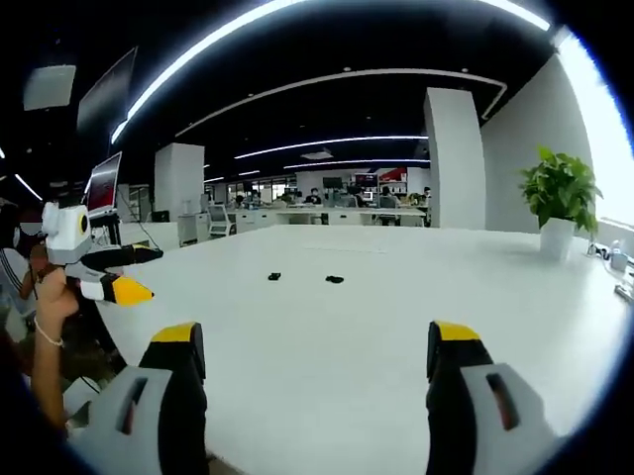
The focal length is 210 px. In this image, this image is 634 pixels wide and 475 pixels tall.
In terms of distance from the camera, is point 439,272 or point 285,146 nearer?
point 439,272

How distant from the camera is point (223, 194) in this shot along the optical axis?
525.5cm

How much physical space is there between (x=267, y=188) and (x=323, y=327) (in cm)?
522.3

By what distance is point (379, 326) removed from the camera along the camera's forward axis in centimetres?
24.4

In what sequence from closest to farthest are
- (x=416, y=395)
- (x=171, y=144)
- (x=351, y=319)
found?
1. (x=416, y=395)
2. (x=351, y=319)
3. (x=171, y=144)

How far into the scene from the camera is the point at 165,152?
147.76 inches

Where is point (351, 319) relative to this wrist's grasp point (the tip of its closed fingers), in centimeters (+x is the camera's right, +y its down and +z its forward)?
(3.6, 5.5, 13.8)

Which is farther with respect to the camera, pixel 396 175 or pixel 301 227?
pixel 396 175

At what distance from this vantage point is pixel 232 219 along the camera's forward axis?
3404 mm

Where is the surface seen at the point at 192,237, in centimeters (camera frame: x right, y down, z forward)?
(-258.9, -1.1, 388.5)

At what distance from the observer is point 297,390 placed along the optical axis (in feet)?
0.480

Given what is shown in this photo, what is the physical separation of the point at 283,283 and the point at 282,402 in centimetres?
27.1

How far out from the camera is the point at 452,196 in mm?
2166

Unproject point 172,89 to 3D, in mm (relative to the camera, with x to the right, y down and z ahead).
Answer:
(-2214, -2295, 2059)

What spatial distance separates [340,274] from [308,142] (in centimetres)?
484.3

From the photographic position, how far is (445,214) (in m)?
2.248

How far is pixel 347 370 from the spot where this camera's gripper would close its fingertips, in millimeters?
86

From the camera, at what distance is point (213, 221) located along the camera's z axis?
338.5cm

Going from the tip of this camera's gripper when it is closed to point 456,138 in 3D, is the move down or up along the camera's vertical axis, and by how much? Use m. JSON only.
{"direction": "up", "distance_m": 1.303}

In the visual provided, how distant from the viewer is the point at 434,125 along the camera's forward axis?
2074 mm

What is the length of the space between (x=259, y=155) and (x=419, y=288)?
5.461 metres

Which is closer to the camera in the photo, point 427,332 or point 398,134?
point 427,332

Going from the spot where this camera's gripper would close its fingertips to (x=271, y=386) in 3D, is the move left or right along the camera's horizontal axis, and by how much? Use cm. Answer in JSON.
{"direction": "left", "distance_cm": 5.0}

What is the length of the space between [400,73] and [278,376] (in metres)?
3.137

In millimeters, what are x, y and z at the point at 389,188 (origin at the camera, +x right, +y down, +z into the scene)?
(1834, -1220, 4909)

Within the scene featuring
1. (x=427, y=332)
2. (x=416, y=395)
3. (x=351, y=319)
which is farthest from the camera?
(x=351, y=319)

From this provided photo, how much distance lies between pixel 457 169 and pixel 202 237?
4.296 metres
